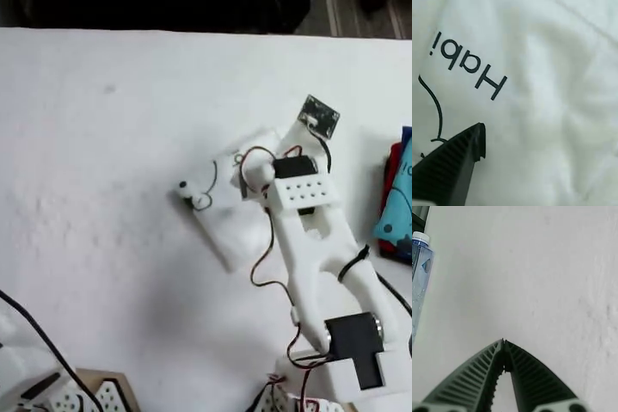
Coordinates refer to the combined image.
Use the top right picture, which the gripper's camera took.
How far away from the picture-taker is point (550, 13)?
6.32 inches

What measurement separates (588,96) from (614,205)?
0.258 ft

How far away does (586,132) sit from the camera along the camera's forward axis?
16.5 centimetres

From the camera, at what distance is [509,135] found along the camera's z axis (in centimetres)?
17.8

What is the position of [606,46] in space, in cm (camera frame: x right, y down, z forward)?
(5.9, -3.6, 15.6)

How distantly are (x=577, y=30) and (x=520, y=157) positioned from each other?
9.8 centimetres

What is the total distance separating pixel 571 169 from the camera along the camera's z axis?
0.567ft

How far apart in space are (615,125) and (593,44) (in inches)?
2.18

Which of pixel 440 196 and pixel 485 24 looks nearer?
pixel 440 196

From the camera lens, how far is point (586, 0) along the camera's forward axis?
0.15 metres

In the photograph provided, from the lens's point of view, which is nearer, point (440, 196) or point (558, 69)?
point (440, 196)

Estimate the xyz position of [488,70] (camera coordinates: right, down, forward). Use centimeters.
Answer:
(-2.0, -2.4, 17.5)

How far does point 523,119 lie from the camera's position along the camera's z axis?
0.565 ft

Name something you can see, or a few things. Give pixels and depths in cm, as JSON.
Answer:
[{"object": "white shirt", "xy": [562, 80], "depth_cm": 16.6}]

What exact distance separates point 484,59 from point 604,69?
83 millimetres

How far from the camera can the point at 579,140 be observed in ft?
0.55

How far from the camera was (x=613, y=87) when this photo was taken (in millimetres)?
158
